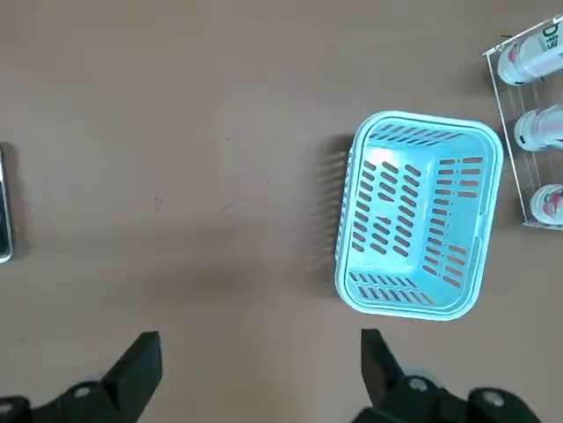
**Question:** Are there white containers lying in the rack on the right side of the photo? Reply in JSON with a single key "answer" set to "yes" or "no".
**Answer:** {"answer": "yes"}

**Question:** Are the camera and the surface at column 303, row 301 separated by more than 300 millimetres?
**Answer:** Yes.

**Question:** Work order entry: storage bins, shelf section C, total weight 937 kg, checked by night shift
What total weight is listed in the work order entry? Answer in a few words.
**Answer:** 937 kg

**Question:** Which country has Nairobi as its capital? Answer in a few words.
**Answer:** Kenya

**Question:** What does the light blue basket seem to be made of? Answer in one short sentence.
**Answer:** It seems to be made of plastic.

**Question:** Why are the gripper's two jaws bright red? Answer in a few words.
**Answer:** They aren't red; they're black.

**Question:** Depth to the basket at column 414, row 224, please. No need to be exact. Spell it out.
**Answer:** Six hundred four millimetres.

